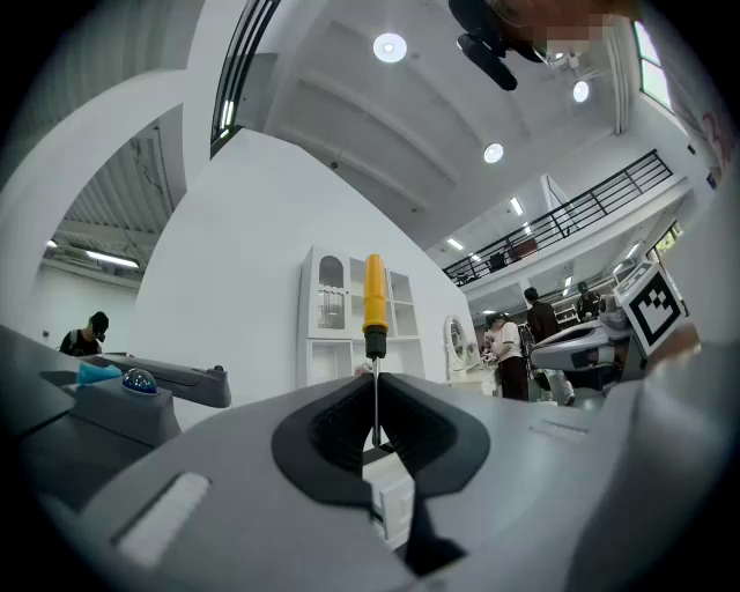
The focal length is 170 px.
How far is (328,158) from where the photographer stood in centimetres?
363.1

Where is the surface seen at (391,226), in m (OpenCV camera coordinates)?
(0.257, -0.921, 2.320)

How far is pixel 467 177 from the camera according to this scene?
13.629ft

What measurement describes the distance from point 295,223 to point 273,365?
1.16 meters

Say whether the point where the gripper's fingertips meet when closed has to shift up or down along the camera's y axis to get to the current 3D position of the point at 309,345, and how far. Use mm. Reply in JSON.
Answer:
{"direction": "down", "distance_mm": 245}

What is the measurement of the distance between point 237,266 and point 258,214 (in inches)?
20.10

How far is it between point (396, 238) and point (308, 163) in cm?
148.6

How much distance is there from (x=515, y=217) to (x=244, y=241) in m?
6.45

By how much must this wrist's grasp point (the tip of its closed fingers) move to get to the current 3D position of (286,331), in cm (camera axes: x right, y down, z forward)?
(-59.0, 20.9, 97.7)

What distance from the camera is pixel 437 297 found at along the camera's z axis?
7.695 feet

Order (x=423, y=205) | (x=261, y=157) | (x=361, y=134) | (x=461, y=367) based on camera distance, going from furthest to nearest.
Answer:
(x=423, y=205)
(x=361, y=134)
(x=461, y=367)
(x=261, y=157)

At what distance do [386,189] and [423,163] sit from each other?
1.24 meters

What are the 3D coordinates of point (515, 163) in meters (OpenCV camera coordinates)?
(3.679, -3.339, 3.121)

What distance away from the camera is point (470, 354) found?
2254mm

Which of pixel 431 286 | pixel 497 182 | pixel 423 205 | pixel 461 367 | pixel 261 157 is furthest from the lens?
pixel 423 205

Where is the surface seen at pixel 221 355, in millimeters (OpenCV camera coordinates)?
(-888, 372, 800)

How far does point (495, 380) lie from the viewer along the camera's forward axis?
171.0 centimetres

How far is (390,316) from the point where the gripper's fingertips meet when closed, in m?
1.29

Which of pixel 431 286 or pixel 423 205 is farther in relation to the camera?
pixel 423 205

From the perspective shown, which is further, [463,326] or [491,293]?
[491,293]

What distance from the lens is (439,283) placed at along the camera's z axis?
8.332 feet

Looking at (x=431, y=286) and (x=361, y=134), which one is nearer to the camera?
(x=431, y=286)

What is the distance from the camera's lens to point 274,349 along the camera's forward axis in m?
1.00

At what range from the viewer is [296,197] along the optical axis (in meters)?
1.51

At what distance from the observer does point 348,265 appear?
127.0 cm

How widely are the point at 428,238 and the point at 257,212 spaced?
202.07 inches

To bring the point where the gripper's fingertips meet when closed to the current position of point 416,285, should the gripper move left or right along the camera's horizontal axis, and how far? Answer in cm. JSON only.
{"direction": "right", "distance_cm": 54.6}
